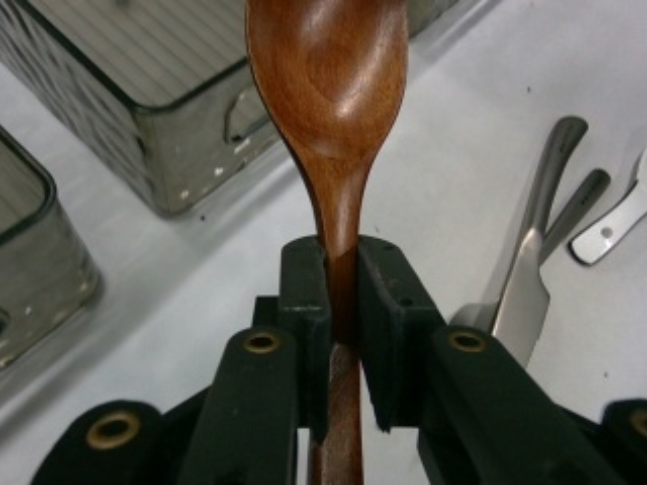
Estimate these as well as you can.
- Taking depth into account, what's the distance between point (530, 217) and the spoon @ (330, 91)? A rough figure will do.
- roughly 0.19 m
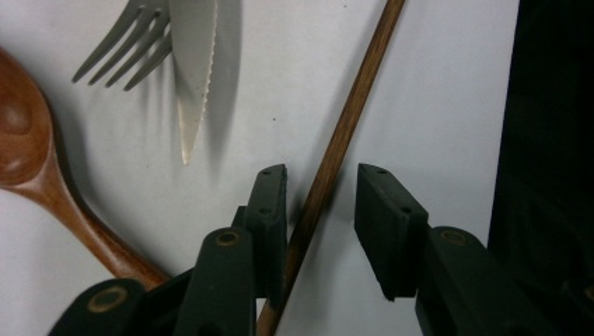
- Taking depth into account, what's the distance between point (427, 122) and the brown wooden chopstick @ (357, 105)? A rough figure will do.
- roughly 0.03 m
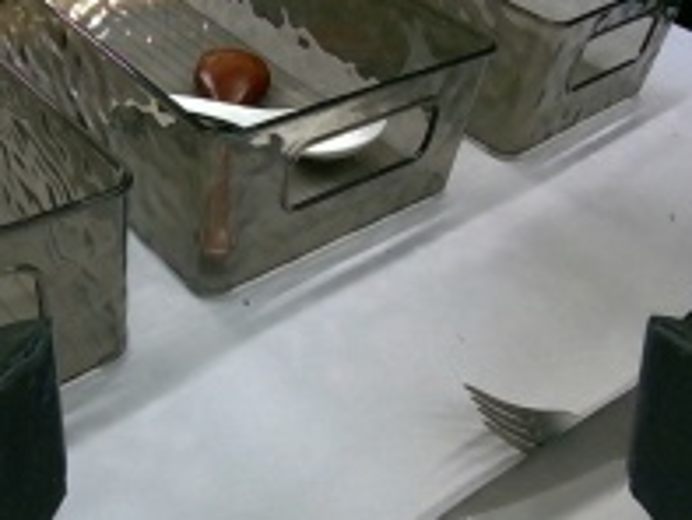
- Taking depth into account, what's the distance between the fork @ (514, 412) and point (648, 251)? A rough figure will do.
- roughly 0.14 m
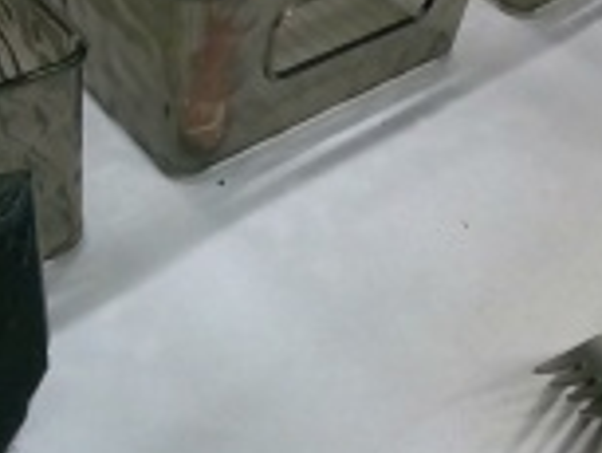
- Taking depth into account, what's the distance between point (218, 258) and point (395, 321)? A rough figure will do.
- roughly 0.06 m
